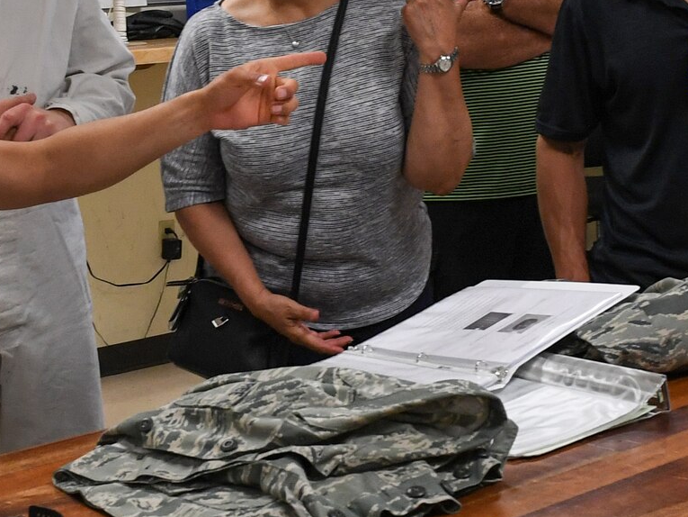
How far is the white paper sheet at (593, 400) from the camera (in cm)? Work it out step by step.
Edge pixels: (510, 453), (668, 396)
Physical size ≈ 20.2 cm
Apparent size = √((668 - 510)² + (453 - 396)²) = 168 px
Focal length ≈ 1570 px
Distance = focal length × physical size / apparent size = 1570 × 20.2 / 168 = 188.8 cm
